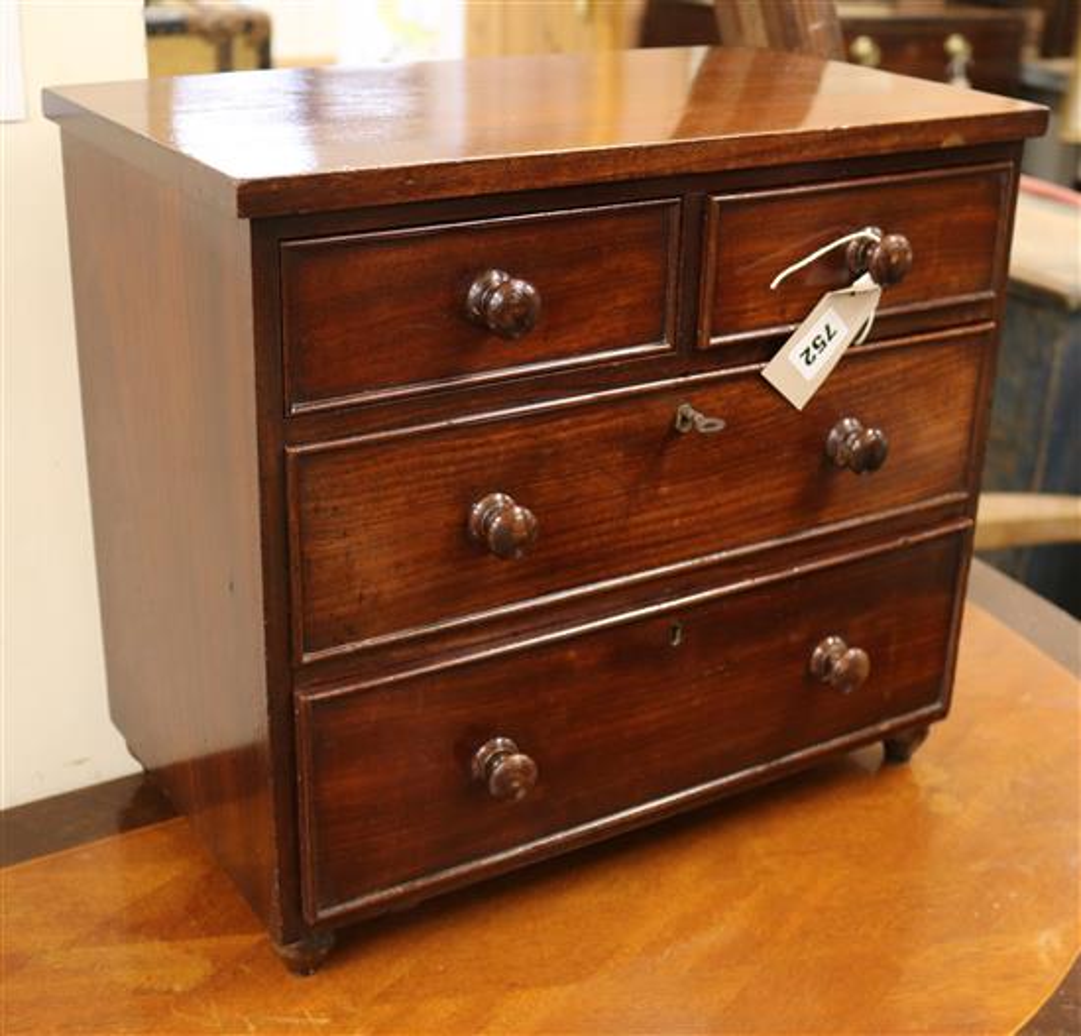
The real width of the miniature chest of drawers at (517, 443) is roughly 0.46 meters.
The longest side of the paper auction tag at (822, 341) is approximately 0.07 meters.
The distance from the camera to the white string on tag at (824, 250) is 1.26 meters.
